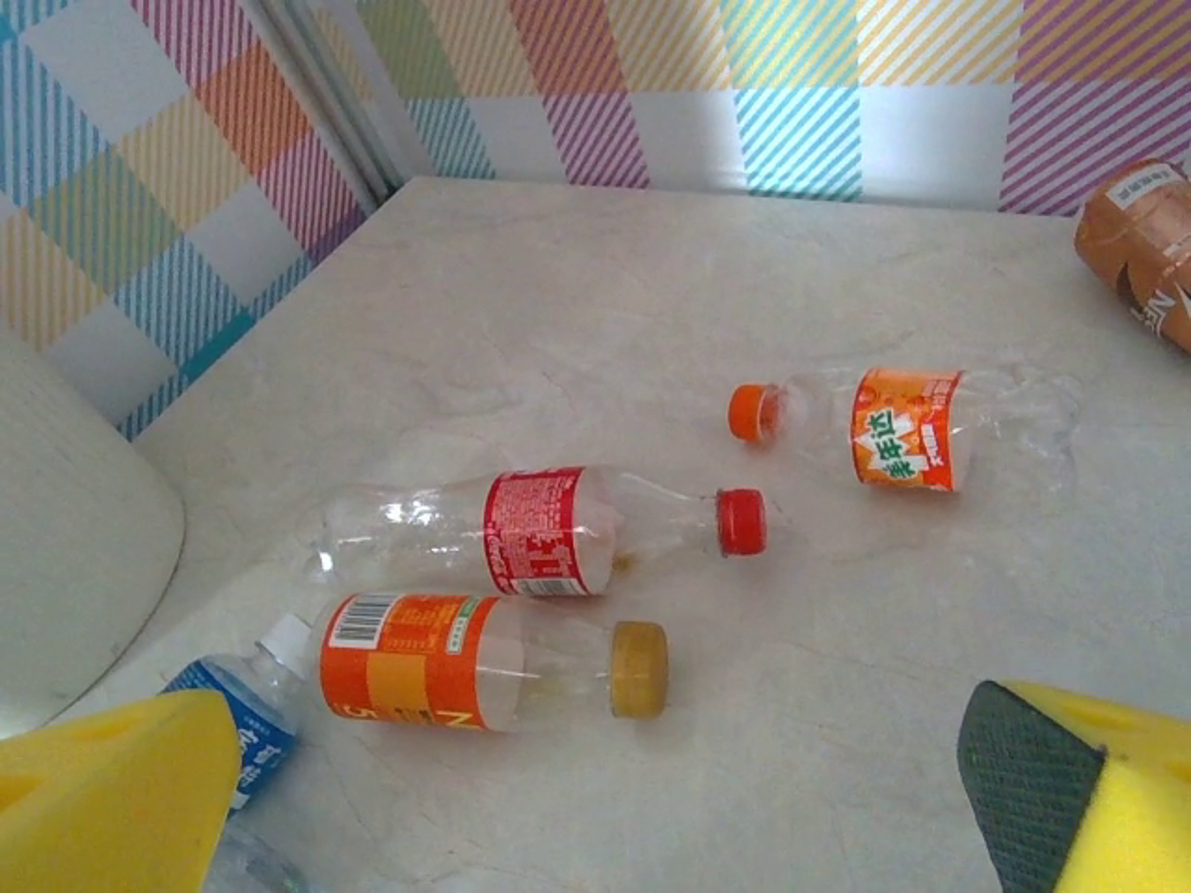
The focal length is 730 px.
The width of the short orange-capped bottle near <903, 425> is 0.053 meters.
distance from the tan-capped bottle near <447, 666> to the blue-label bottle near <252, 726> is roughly 0.104 meters
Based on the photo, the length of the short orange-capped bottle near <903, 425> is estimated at 0.152 meters.
